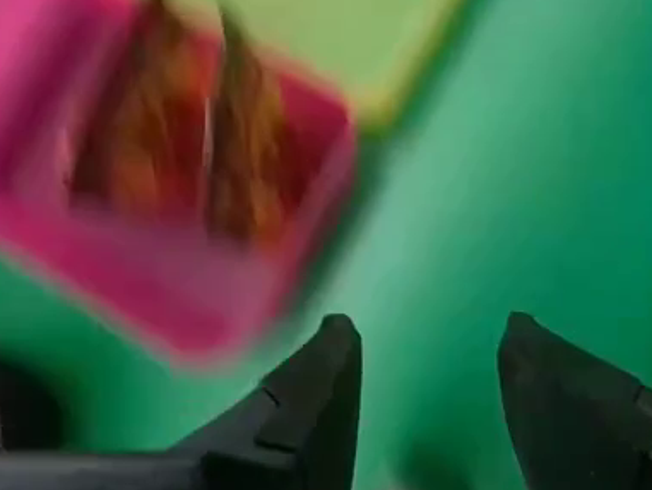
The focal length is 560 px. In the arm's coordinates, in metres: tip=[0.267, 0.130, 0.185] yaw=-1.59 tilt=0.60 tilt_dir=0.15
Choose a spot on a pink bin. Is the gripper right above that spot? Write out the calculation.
Pink bin: at (194, 290)
Spot straight below the gripper: (439, 366)
Offset right in the image ≈ -0.125 m
Offset up in the image ≈ 0.040 m
Image right, in the arm's axes = (cos(yaw), sin(yaw)) = (cos(-1.59), sin(-1.59)) = (-0.019, -1.000)
Image up, in the arm's axes = (-sin(yaw), cos(yaw)) = (1.000, -0.019)
Move = offset right * image right + offset up * image up = -0.125 * (-0.019, -1.000) + 0.040 * (1.000, -0.019) = (0.042, 0.124) m
Target = tip + move = (0.267, 0.130) + (0.042, 0.124) = (0.309, 0.254) m
Distance to move = sqrt(0.042^2 + 0.124^2) = 0.131 m
Lined up (within 0.02 m)? 0.131 >= 0.02, so no
